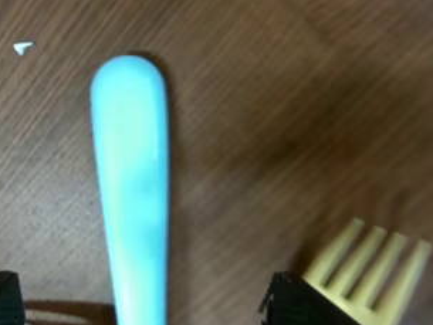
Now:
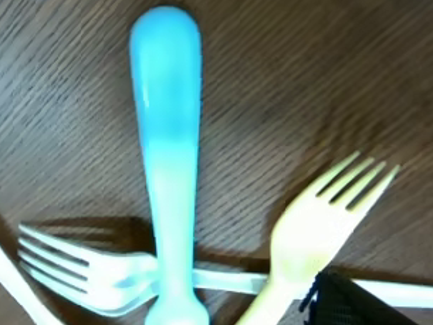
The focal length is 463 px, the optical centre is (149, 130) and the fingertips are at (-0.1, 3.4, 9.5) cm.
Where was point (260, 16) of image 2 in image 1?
[233, 62]
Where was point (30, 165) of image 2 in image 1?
[3, 233]
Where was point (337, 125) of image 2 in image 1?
[345, 193]
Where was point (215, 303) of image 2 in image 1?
out of view
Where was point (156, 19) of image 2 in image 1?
[116, 69]
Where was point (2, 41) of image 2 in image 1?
out of view
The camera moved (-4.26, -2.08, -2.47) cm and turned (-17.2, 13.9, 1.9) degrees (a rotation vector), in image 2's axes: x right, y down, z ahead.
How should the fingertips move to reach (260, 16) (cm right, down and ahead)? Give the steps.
In image 1: (233, 62)
Lens distortion: small
Corrected for the turn = (233, 62) rotated by (17.2, -13.9, -1.9) degrees = (117, -91)
Parallax in x = 117 − 260 = -143 px
Pixels from centre = 117 − 149 = -32 px
Depth = (focal length × move right − pixels from centre × move ahead) / parallax = (463 × (-4.26) − (-32) × (-2.47)) / (-143) = (-1972.38 − 79.04) / (-143) = -2051.42 / (-143) = 14.3 cm
Right of the camera = (x − centre x) × depth / focal length = (260 − 149) × 14.3 / 463 = 3.4 cm
Down from the camera = (y − centre y) × depth / focal length = (16 − 130) × 14.3 / 463 = -3.5 cm
From the fingertips = (right, down, depth) − fingertips = (3.4, -3.5, 14.3) − (-0.1, 3.4, 9.5) = (3.5, -6.9, 4.8) cm
Between the fingers? no
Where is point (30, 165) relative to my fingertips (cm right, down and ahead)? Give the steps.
In image 1: (3, 233)
Lens distortion: small
Corrected for the turn = (3, 233) rotated by (17.2, -13.9, -1.9) degrees = (-127, 102)
Parallax in x = -127 − 30 = -157 px
Pixels from centre = -127 − 149 = -276 px
Depth = (focal length × move right − pixels from centre × move ahead) / parallax = (463 × (-4.26) − (-276) × (-2.47)) / (-157) = (-1972.38 − 681.72) / (-157) = -2654.1 / (-157) = 16.9 cm
Right of the camera = (x − centre x) × depth / focal length = (30 − 149) × 16.9 / 463 = -4.3 cm
Down from the camera = (y − centre y) × depth / focal length = (165 − 130) × 16.9 / 463 = 1.3 cm
From the fingertips = (right, down, depth) − fingertips = (-4.3, 1.3, 16.9) − (-0.1, 3.4, 9.5) = (-4.2, -2.1, 7.4) cm
Between the fingers? no
